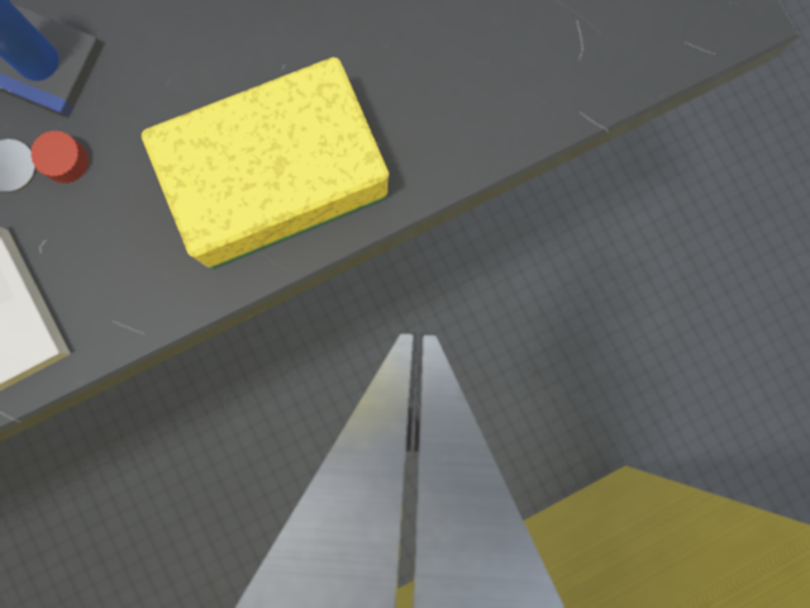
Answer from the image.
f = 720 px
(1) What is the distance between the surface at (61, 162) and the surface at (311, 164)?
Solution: 0.12 m
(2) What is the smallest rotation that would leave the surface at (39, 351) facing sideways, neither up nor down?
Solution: 90 deg
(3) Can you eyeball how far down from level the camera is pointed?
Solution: 83 deg
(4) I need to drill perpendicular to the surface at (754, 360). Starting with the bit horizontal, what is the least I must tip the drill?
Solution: 90 deg
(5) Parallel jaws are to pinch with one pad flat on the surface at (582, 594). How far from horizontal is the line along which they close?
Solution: 0 deg
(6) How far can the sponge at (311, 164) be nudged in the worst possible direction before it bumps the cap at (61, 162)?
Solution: 0.04 m
